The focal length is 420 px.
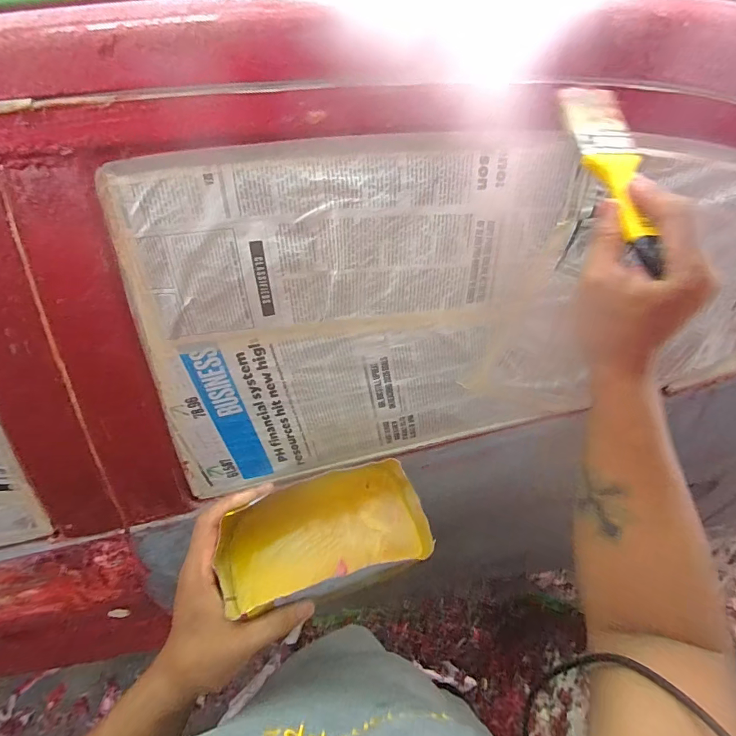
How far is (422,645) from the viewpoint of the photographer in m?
1.318

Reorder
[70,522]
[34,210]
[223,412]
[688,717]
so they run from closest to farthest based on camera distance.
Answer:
[688,717]
[34,210]
[223,412]
[70,522]

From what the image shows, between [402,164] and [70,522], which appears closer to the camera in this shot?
[402,164]

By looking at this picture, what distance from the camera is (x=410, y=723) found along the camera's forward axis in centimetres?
30.4

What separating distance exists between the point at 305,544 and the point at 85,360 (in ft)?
0.886

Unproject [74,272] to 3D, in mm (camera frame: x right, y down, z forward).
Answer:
(-248, -81, 357)

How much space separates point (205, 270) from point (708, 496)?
0.807m

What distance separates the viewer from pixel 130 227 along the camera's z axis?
34.7 centimetres

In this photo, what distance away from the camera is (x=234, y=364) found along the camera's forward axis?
0.428 meters

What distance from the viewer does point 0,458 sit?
17.51 inches

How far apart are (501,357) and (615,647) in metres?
0.278

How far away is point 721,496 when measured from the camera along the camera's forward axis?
0.689 metres

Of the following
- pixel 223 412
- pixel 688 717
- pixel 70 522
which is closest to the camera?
pixel 688 717

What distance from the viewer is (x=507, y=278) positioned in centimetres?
42.9

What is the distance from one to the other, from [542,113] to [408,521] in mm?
382

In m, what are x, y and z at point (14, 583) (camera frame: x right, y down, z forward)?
(-0.466, 0.283, 0.557)

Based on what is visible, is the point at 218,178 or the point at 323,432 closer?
the point at 218,178

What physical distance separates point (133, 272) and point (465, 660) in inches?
56.33

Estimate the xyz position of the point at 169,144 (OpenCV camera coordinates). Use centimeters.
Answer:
(-15.6, -17.6, 33.4)

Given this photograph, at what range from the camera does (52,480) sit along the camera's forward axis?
0.471 meters

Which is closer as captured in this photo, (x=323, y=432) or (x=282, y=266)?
(x=282, y=266)

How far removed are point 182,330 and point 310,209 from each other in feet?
0.539

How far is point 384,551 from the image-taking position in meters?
0.398
